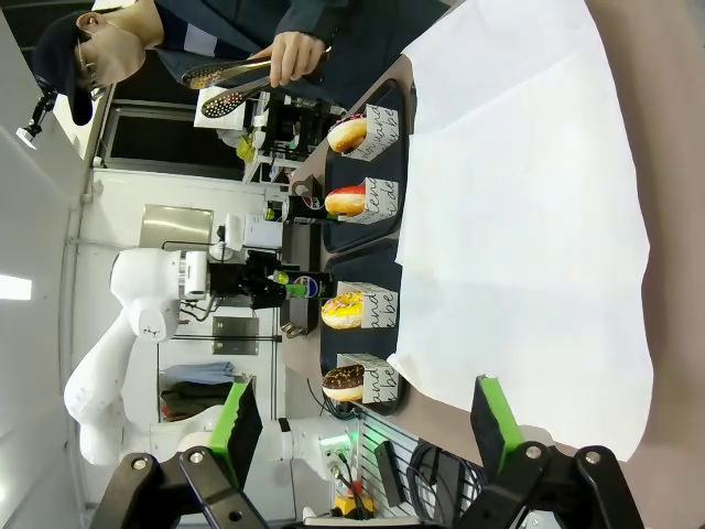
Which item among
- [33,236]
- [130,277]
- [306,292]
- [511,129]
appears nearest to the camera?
[511,129]

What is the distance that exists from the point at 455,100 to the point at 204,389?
10.917 ft

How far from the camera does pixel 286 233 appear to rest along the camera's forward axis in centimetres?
113.8

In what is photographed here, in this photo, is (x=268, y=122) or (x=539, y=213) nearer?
(x=539, y=213)

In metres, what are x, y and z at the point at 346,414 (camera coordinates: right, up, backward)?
(-0.019, -0.391, -1.049)

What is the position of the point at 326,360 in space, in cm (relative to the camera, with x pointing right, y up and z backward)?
(-5.5, -18.1, -80.3)

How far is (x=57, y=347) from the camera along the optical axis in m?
2.533

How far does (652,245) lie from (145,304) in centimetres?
70.9

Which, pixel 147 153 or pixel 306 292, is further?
pixel 147 153

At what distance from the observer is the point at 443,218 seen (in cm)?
44.3

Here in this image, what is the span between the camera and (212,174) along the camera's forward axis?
3.544 metres

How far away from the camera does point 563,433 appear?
0.932 ft

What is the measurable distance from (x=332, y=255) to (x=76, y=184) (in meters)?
3.052

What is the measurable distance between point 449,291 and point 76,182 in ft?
11.167

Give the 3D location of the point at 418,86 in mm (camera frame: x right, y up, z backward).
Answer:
(88, 252, -496)

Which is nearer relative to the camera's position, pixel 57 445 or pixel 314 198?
pixel 314 198

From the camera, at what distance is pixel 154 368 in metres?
3.152

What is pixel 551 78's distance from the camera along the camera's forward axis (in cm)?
31.6

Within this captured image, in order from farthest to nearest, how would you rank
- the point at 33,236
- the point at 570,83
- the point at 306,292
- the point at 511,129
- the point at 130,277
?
the point at 33,236 → the point at 306,292 → the point at 130,277 → the point at 511,129 → the point at 570,83

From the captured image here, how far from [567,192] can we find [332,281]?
0.527 metres

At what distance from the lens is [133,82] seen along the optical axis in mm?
3252

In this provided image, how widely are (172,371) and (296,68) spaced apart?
3.184 metres

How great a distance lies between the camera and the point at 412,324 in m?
0.461
